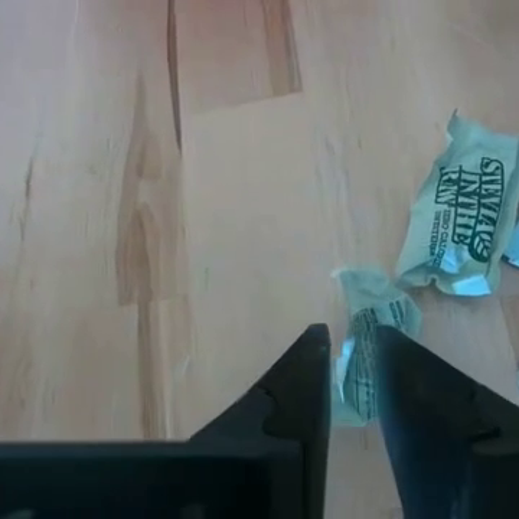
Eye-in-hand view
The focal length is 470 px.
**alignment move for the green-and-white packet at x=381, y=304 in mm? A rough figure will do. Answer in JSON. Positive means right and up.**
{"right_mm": 9, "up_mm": 1}

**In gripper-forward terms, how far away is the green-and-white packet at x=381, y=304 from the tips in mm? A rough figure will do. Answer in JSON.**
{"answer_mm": 21}

